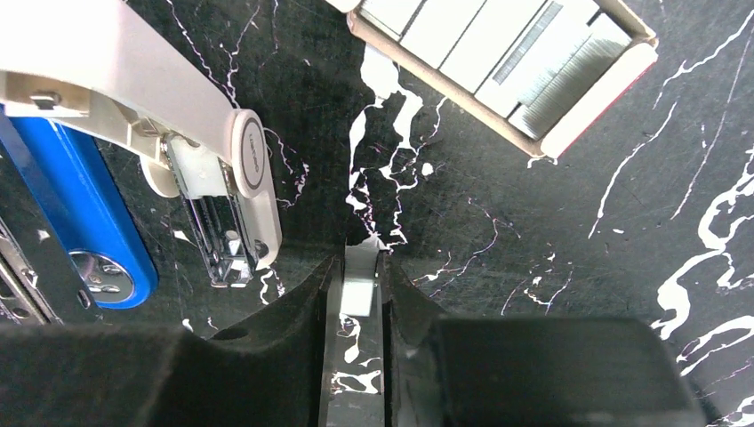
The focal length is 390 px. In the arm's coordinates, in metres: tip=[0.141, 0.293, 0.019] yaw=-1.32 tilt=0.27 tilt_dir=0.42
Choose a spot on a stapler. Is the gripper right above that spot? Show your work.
Stapler: at (98, 80)
Where the gripper would land: (358, 257)
Error right in the picture ~ -0.030 m
Error up in the picture ~ 0.084 m
Picture right, in the arm's axes = (cos(yaw), sin(yaw)) = (cos(-1.32), sin(-1.32)) = (0.248, -0.969)
Picture up, in the arm's axes = (-sin(yaw), cos(yaw)) = (0.969, 0.248)
Move = error right * picture right + error up * picture up = -0.030 * (0.248, -0.969) + 0.084 * (0.969, 0.248) = (0.074, 0.050) m
Goal = tip + move = (0.141, 0.293) + (0.074, 0.050) = (0.215, 0.343) m
Length of the move = sqrt(0.074**2 + 0.050**2) = 0.089 m
Lined up (within 0.02 m)? 0.089 >= 0.02, so no
